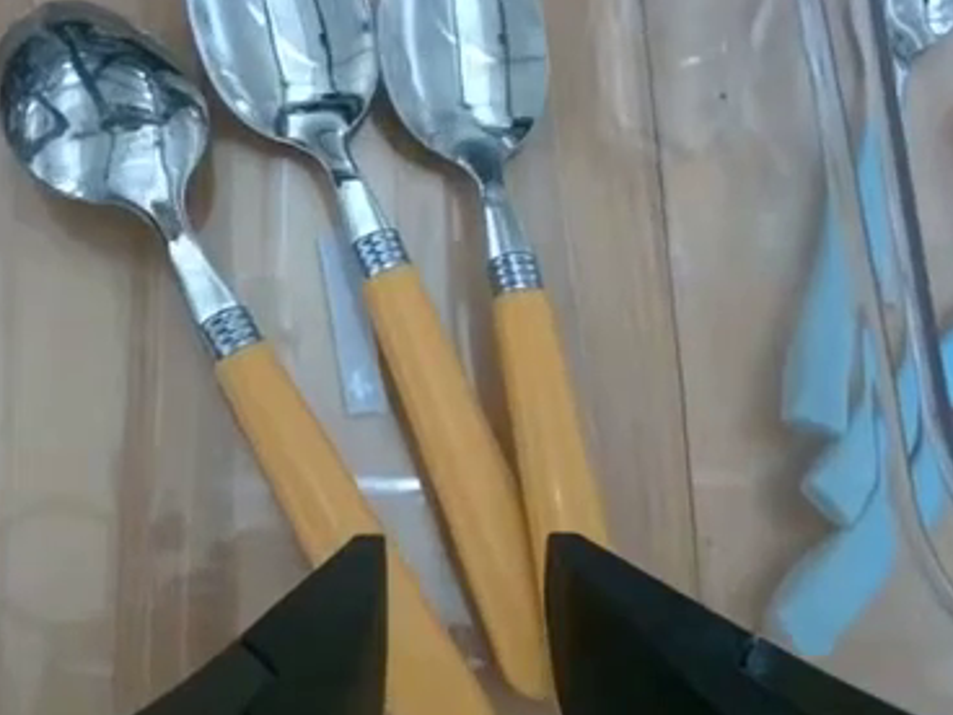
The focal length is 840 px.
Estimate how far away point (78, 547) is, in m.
0.175
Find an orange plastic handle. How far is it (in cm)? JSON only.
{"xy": [552, 457], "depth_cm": 17.9}
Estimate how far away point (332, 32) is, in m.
0.194
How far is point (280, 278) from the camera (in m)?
0.192
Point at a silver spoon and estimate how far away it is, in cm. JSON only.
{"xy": [104, 117], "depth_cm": 18.2}
